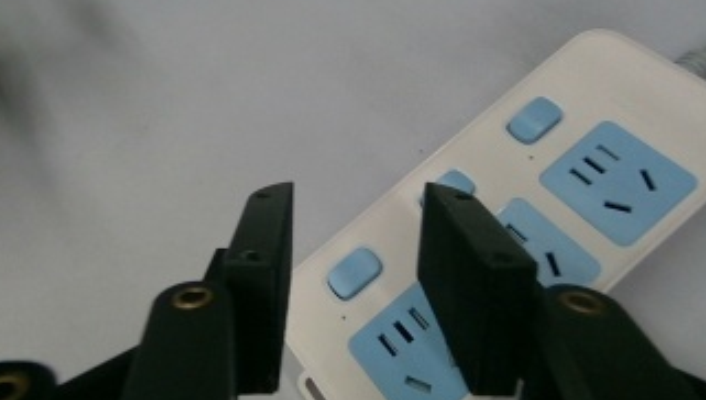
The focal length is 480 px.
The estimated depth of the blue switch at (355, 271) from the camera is 16.4 centimeters.
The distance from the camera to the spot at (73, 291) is 21.6 centimeters.
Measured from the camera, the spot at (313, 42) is 24.9 centimeters away.
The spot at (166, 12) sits 28.2 centimeters from the camera.
